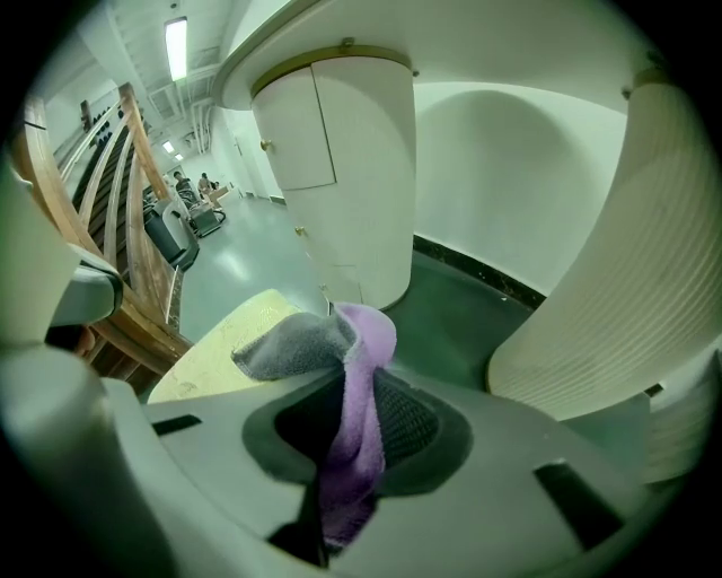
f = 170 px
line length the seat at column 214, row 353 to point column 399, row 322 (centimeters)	56.8
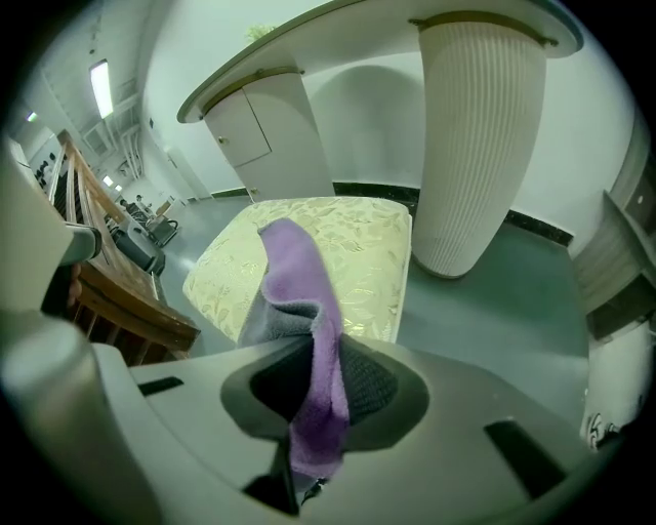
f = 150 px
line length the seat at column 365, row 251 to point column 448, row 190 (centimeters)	35.5
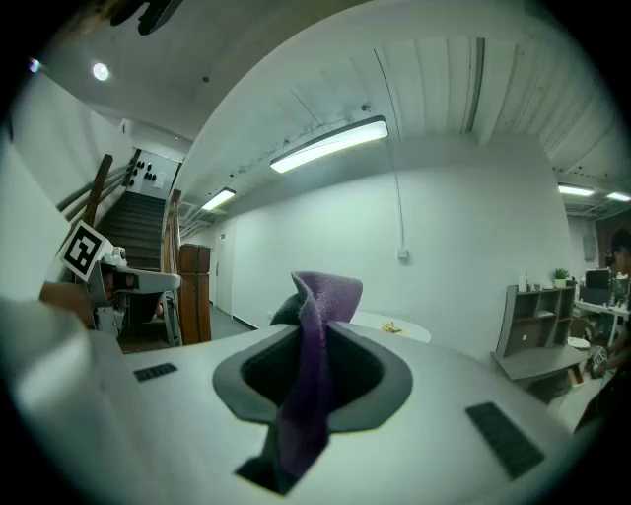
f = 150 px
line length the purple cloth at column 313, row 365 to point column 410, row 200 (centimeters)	153.6
